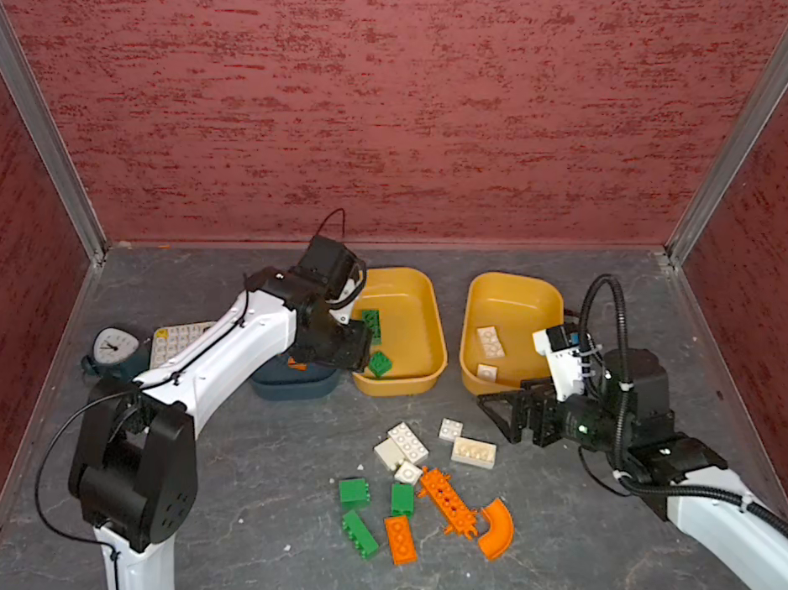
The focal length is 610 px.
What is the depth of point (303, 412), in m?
1.003
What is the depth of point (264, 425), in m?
0.984
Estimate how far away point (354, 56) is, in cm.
95.8
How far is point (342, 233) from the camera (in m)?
1.255
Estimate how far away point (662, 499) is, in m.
0.604
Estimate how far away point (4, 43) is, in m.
0.927
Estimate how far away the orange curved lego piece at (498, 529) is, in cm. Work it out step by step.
Edges: (495, 560), (500, 498)
Real size: about 8.7 cm
Size in pixels = sqrt((500 - 495)^2 + (560 - 498)^2) = 62 px
Depth = focal length * real size / size in pixels = 610 * 8.7 / 62 = 85.6 cm
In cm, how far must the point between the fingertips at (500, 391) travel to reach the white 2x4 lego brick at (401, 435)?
19.6
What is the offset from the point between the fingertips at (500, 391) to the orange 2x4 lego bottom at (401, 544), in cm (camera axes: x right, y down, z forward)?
-13.6, 21.8, 1.8
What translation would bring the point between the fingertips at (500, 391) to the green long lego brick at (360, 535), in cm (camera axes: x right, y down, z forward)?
-19.2, 20.2, 1.1
